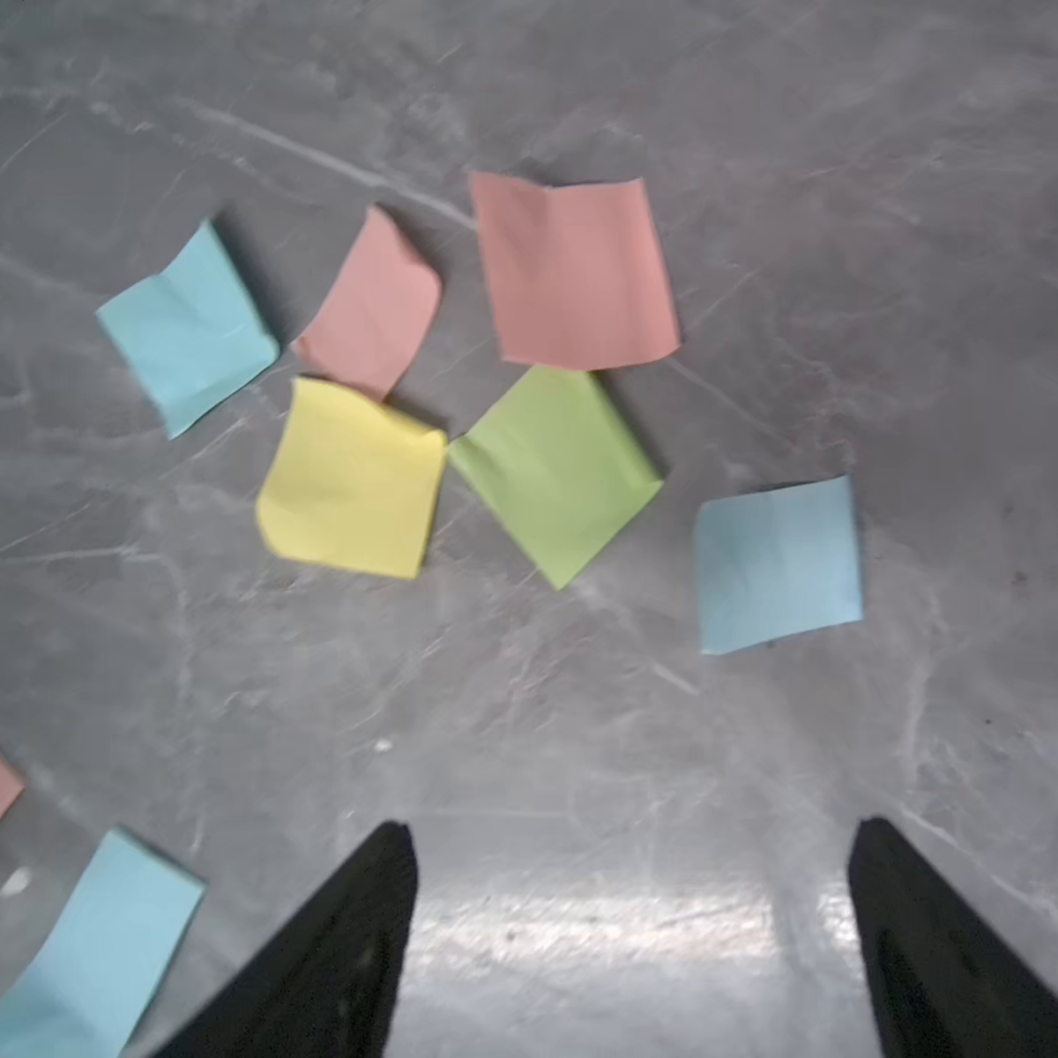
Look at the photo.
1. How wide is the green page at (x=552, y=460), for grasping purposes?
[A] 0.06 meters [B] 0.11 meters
[A]
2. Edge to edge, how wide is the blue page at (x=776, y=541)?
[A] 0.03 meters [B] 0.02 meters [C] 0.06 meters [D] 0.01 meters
[C]
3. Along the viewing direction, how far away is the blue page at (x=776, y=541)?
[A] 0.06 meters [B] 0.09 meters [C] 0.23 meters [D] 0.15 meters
[C]
